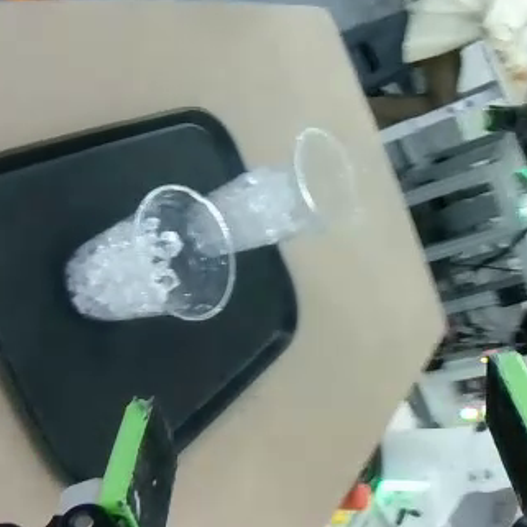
The true width of the cup at column 143, row 268 is 8.2 centimeters.
The depth of the black tray is 40.4 centimeters.
Along the camera's viewing axis, the cup at column 143, row 268 is 36.0 centimeters out.
The estimated distance from the black tray at column 27, row 206 to the cup at column 143, row 268 is 12.3 centimeters.
The physical length of the cup at column 143, row 268 comes to roughly 11.7 centimeters.
